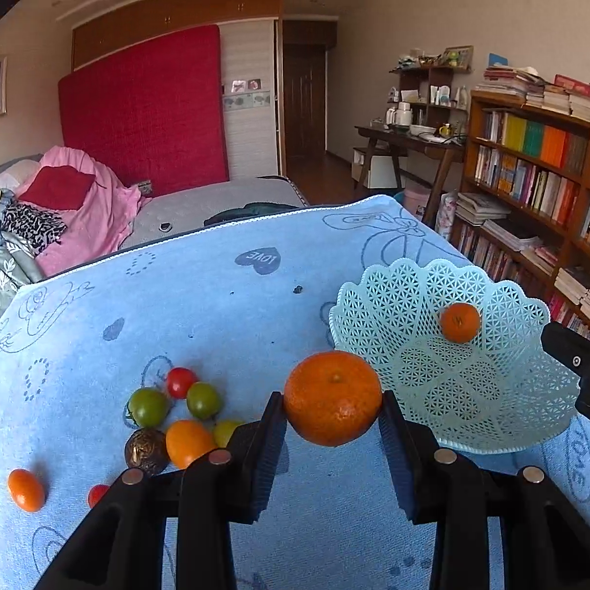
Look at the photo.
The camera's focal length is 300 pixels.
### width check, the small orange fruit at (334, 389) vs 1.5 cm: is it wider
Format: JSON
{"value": true}

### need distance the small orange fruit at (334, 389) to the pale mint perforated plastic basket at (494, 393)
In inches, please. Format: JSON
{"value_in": 7.6}

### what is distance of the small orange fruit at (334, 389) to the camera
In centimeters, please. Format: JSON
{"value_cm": 10.3}

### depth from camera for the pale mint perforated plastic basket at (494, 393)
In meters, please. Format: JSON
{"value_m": 0.229}

